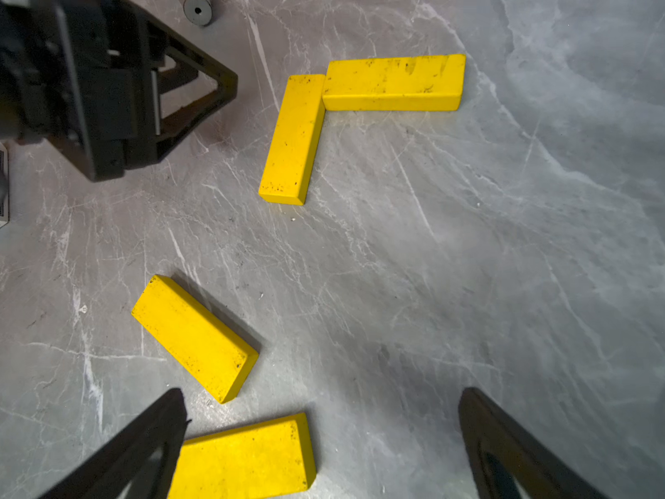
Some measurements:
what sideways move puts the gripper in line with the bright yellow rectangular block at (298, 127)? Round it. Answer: Left by 2 centimetres.
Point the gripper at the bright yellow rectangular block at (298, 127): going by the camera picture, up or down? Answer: Up.
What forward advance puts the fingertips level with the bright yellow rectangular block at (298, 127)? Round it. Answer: 14 centimetres.
